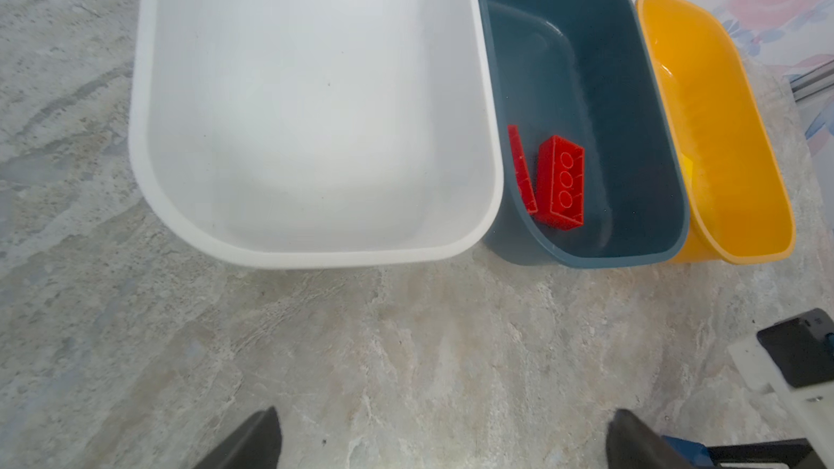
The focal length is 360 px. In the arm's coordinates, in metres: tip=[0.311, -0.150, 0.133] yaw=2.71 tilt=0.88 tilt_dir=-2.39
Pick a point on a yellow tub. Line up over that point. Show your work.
Yellow tub: at (740, 210)
Spot straight below the gripper: (347, 391)
Gap right in the picture ≈ 0.384 m
Gap up in the picture ≈ 0.148 m
Picture right, in the arm's axes = (cos(yaw), sin(yaw)) = (cos(2.71), sin(2.71)) = (-0.908, 0.418)
Picture up, in the arm's axes = (-sin(yaw), cos(yaw)) = (-0.418, -0.908)
Move = gap right × picture right + gap up × picture up = 0.384 × (-0.908, 0.418) + 0.148 × (-0.418, -0.908) = (-0.411, 0.026) m
Goal = tip + move = (0.311, -0.150) + (-0.411, 0.026) = (-0.100, -0.124) m
Distance to move = √((-0.411)² + 0.026²) = 0.412 m
Lined up already (within 0.02 m)? 0.412 ≥ 0.02, so no
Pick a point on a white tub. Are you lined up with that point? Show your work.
White tub: at (314, 132)
Spot straight below the gripper: (347, 391)
Gap right in the picture ≈ -0.033 m
Gap up in the picture ≈ 0.141 m
Picture right, in the arm's axes = (cos(yaw), sin(yaw)) = (cos(2.71), sin(2.71)) = (-0.908, 0.418)
Picture up, in the arm's axes = (-sin(yaw), cos(yaw)) = (-0.418, -0.908)
Move = gap right × picture right + gap up × picture up = -0.033 × (-0.908, 0.418) + 0.141 × (-0.418, -0.908) = (-0.029, -0.142) m
Goal = tip + move = (0.311, -0.150) + (-0.029, -0.142) = (0.282, -0.292) m
Distance to move = √((-0.029)² + (-0.142)²) = 0.145 m
Lined up (within 0.02 m)? 0.145 ≥ 0.02, so no
